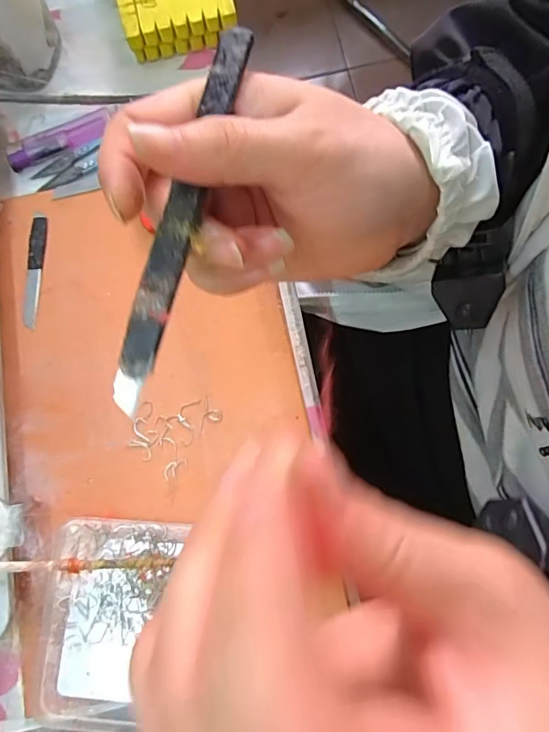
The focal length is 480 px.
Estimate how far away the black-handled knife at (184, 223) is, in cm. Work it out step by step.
Edges: (243, 28), (120, 408)
Actual size across the line of sight ≈ 13.0 cm
Size in the image = sqrt((243 - 120)^2 + (408 - 28)^2) = 399 px
Depth = focal length * actual size / size in the image = 480 * 13.0 / 399 = 15.6 cm
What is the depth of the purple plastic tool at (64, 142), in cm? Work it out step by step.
Edges: (7, 159), (109, 116)
Actual size across the line of sight ≈ 7.8 cm
Size in the image = sqrt((109 - 7)^2 + (159 - 116)^2) = 111 px
Depth = focal length * actual size / size in the image = 480 * 7.8 / 111 = 33.7 cm
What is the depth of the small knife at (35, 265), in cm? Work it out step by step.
Edges: (39, 214), (30, 329)
Actual size across the line of sight ≈ 7.7 cm
Size in the image = sqrt((39 - 30)^2 + (329 - 214)^2) = 115 px
Depth = focal length * actual size / size in the image = 480 * 7.7 / 115 = 32.1 cm
